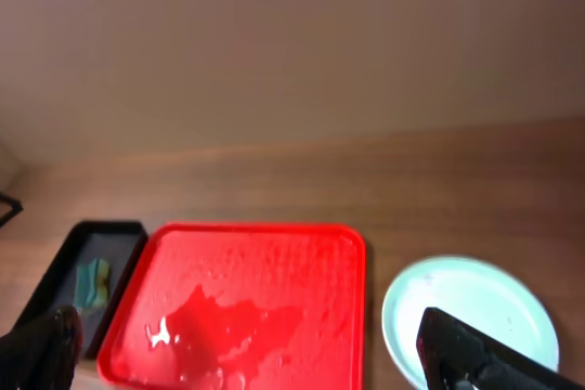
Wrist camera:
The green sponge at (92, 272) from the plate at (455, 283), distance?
60.3 cm
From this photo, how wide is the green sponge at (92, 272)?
5.8 cm
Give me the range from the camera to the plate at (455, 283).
47.9 cm
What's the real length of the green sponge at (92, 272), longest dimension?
8.6 cm
